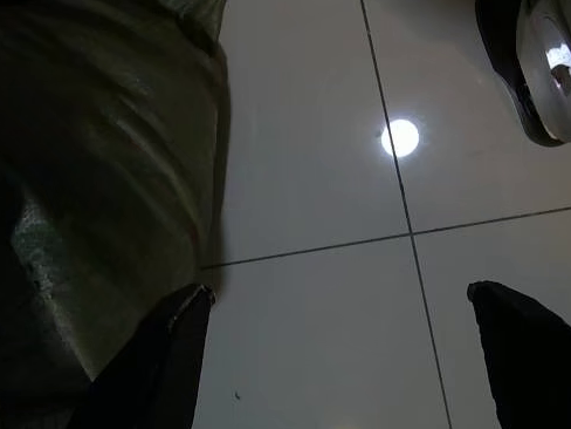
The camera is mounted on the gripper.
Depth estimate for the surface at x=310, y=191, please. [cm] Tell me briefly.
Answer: 64.8cm.
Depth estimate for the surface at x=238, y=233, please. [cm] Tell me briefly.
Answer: 70.0cm.
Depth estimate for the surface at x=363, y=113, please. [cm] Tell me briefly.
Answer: 59.4cm.
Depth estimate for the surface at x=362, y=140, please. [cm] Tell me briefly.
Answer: 60.6cm.
